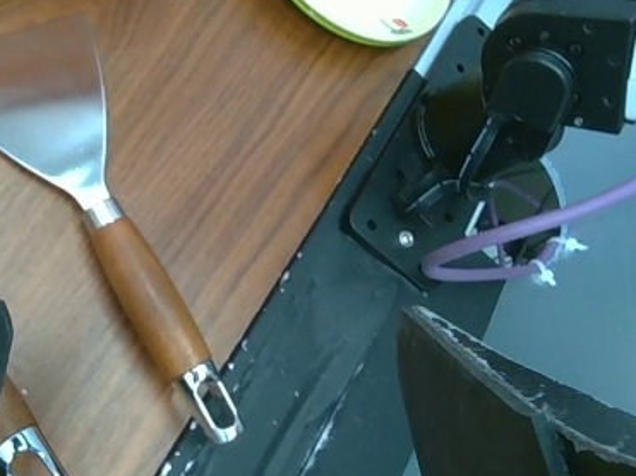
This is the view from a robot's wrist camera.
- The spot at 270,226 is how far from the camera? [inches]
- 14.3 inches from the camera.
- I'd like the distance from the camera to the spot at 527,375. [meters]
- I'd estimate 0.108 meters.
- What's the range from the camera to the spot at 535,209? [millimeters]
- Close to 456 millimeters.
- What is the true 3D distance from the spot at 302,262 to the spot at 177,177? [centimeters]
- Approximately 8.2 centimeters.
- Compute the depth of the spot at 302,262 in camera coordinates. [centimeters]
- I'd estimate 36.6 centimeters.
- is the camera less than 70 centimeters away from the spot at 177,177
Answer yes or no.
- Yes.
